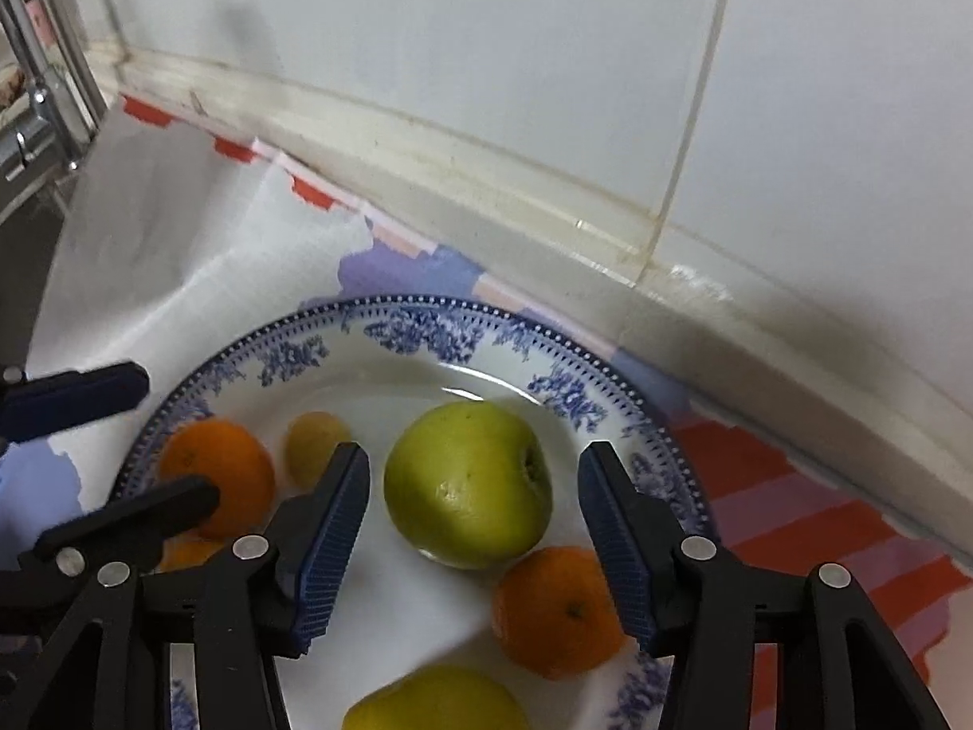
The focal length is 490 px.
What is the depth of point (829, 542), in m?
0.14
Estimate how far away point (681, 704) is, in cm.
4.3
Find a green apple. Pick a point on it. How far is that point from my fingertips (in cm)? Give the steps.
Where the fingertips would meet: pixel (477, 456), depth ≈ 12.9 cm
Green apple: pixel (468, 478), depth ≈ 12.0 cm
Ahead = object depth - fingertip depth = 12.0 - 12.9 = -0.9 cm
Right of the fingertips ≈ -0.3 cm
Down from the fingertips ≈ 0.3 cm
Total distance = sqrt(ahead^2 + right^2 + down^2) = sqrt((-0.9)^2 + (-0.3)^2 + 0.3^2) = 1.0 cm
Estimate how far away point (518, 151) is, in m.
0.17
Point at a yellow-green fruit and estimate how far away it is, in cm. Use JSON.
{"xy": [313, 435], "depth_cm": 16.0}
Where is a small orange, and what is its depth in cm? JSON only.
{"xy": [556, 622], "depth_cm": 10.7}
